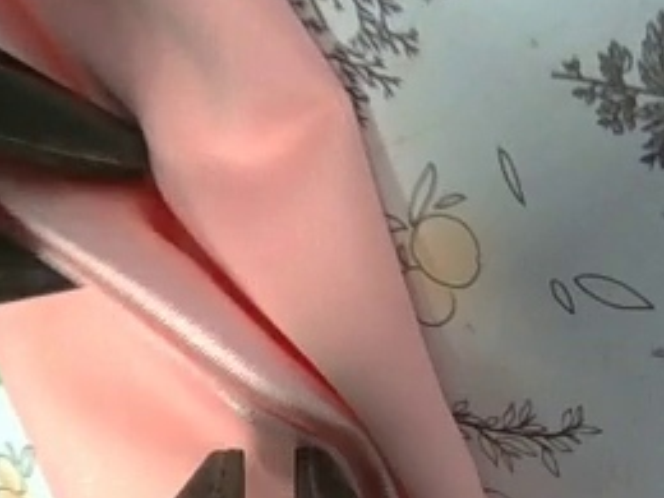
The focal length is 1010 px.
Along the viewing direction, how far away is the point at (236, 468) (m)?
0.136
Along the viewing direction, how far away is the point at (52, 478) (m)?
0.183
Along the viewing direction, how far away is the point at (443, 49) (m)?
0.122
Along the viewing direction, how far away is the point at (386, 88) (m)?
0.128
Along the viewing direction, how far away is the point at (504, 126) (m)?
0.120
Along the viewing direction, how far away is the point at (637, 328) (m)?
0.118
